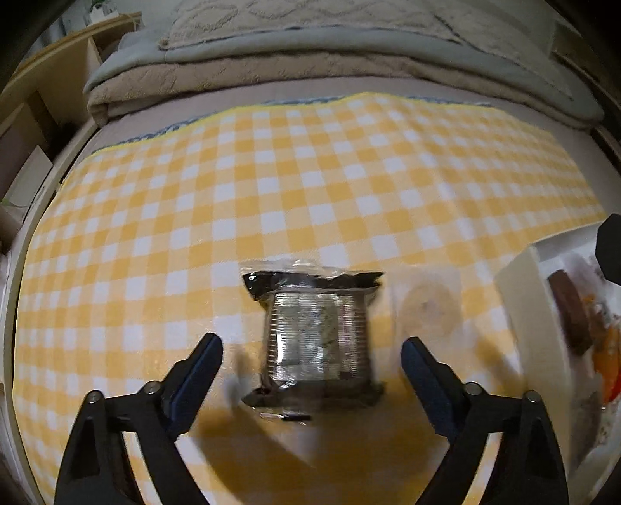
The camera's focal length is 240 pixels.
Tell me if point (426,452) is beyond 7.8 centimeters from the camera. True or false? true
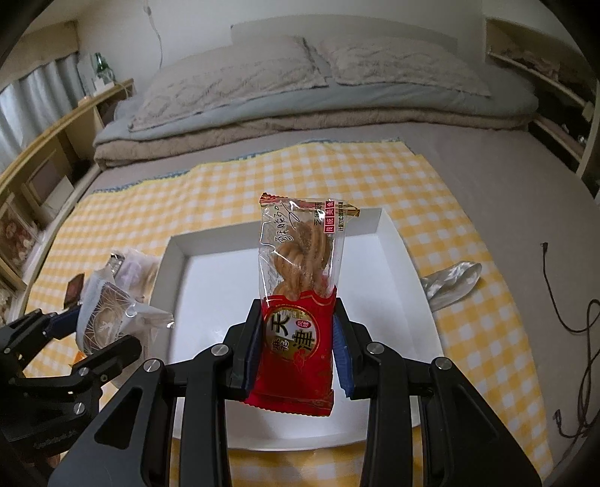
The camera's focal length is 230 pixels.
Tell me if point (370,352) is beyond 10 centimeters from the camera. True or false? false
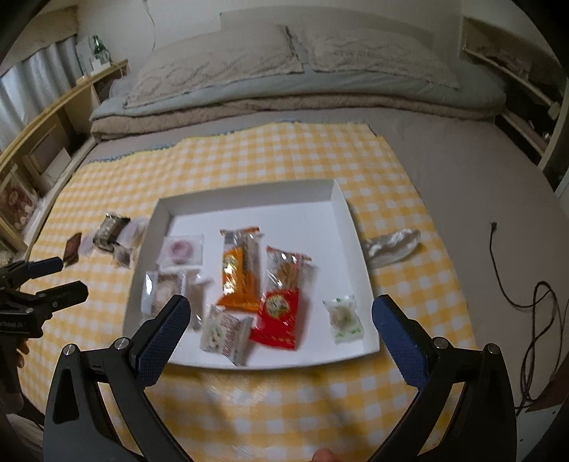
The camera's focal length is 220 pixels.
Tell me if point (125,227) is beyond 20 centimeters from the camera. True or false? true
